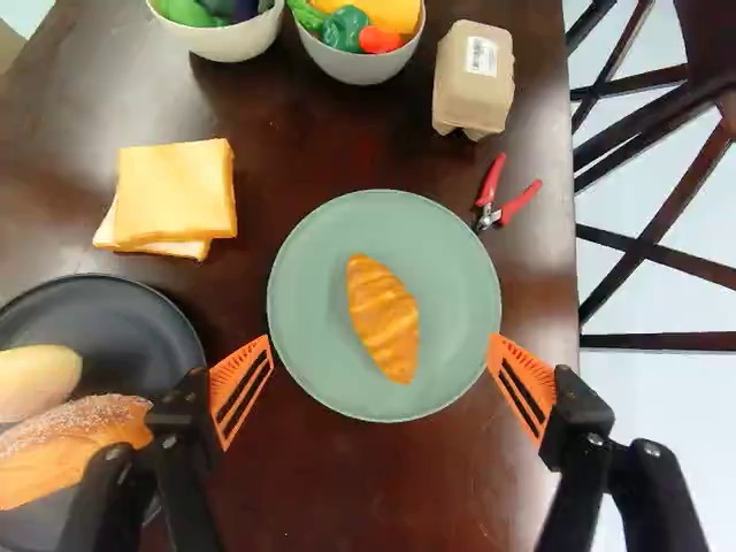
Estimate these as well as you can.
<question>How long is the croissant physically? Use centimetres.</question>
<answer>About 12.2 cm, I think.</answer>
<question>camera to the seeded bread roll distance pls
Use centimetres.</question>
<answer>Estimated at 20.4 cm.</answer>
<question>how wide the carton is? Use centimetres.</question>
<answer>Around 10.0 cm across.</answer>
